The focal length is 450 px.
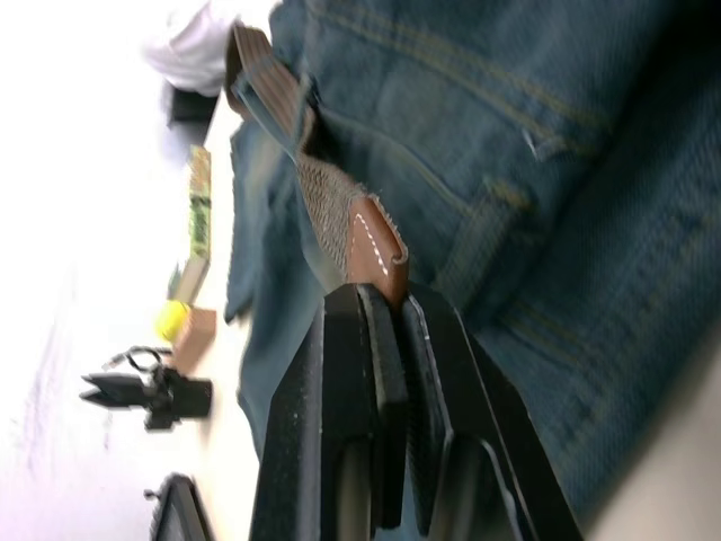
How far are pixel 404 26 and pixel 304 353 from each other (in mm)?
150

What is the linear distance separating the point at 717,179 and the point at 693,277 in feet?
0.073

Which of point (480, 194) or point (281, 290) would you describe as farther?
point (281, 290)

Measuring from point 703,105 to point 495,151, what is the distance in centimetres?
4.8

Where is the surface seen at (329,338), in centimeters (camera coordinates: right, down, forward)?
(-0.4, 1.0, 6.7)

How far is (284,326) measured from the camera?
340mm

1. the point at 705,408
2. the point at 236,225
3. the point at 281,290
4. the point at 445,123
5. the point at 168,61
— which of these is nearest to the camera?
the point at 705,408

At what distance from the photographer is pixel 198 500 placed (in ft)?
1.709

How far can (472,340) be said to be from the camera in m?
0.069

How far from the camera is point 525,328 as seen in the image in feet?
0.428

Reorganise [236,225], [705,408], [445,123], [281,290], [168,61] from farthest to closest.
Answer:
[168,61] → [236,225] → [281,290] → [445,123] → [705,408]

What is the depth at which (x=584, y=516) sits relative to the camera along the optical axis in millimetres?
114

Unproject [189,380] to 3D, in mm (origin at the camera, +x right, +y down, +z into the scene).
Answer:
(-203, 134, 535)

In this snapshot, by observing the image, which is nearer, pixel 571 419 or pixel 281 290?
pixel 571 419

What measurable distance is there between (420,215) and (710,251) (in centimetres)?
8.2

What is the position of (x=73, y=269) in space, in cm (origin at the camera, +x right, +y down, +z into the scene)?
(-47.0, 0.1, 73.1)

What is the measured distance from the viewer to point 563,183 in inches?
4.53

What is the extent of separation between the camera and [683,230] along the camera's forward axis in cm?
10.0

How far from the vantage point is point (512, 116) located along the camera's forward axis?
4.84 inches

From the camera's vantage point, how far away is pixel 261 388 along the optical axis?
0.356 meters

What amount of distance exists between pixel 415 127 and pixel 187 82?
0.923m

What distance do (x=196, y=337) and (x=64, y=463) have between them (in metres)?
0.250

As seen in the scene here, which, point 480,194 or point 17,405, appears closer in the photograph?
point 480,194
